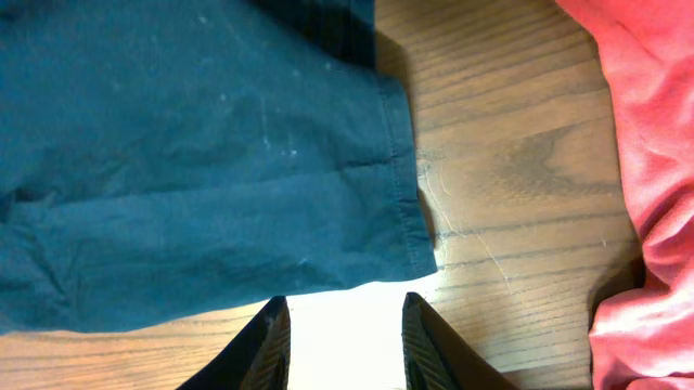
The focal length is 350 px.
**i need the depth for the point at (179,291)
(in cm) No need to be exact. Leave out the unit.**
26

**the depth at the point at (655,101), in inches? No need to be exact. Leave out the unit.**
7

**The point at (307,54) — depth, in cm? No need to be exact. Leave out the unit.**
19

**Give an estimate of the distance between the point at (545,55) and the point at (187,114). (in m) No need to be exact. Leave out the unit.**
0.20

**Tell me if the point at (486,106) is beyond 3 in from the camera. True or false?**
True.

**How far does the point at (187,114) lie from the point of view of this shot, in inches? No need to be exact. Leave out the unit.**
8

